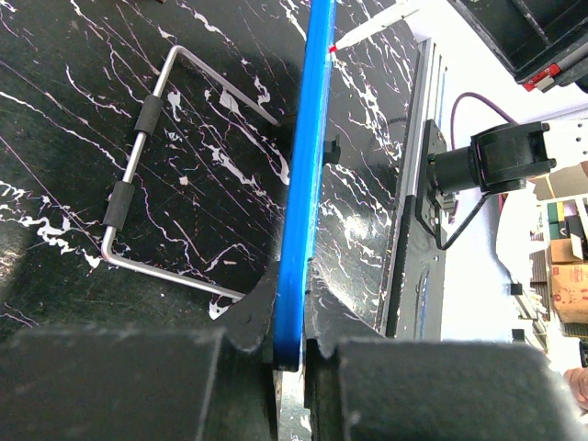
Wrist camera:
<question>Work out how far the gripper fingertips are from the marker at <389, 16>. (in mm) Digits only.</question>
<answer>188</answer>
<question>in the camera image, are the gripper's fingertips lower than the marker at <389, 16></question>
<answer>yes</answer>
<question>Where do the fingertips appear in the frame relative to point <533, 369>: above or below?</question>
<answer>above</answer>
